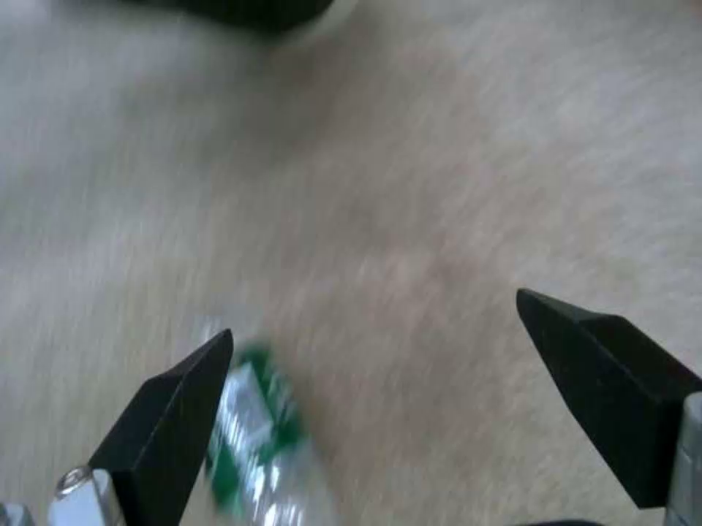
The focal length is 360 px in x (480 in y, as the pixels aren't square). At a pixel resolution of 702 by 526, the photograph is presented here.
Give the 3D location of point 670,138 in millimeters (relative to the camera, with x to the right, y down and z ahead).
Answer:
(315, -89, 350)

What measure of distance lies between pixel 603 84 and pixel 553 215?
0.547 ft

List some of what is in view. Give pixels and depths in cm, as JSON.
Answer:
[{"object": "bottle", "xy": [257, 439], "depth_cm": 19.0}]

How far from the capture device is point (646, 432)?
7.6cm

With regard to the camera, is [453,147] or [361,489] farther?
[453,147]

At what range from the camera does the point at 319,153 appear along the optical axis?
333 mm

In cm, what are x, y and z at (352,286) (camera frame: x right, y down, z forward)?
(0.2, 1.6, 27.5)

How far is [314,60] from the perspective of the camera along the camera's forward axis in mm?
391

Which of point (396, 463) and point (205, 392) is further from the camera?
point (396, 463)

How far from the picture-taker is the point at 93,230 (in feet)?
0.961

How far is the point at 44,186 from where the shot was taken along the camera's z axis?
31.1 cm

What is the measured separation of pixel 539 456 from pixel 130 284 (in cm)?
30.2

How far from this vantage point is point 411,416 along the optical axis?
0.776 ft

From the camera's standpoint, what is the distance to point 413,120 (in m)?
0.353

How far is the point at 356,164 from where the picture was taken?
328 mm

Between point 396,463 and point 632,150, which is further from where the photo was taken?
point 632,150

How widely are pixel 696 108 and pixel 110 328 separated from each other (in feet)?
1.847

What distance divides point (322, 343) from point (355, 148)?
0.486 feet
